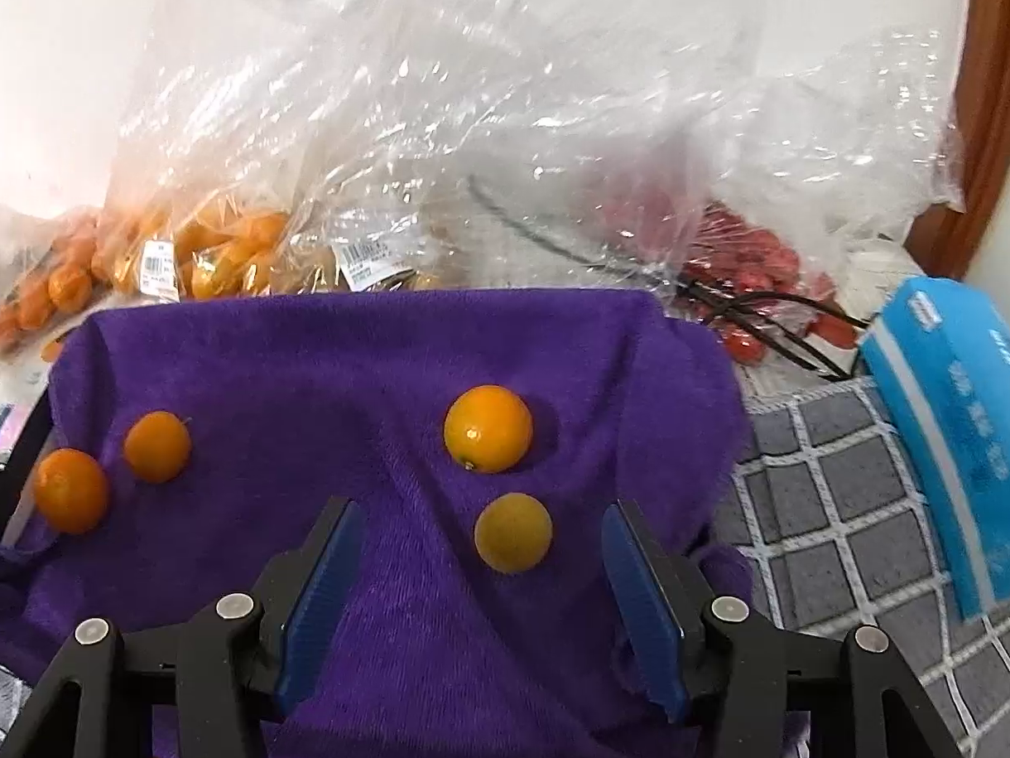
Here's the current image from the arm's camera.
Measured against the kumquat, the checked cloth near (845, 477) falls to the right in the image.
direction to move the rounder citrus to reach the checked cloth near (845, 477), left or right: right
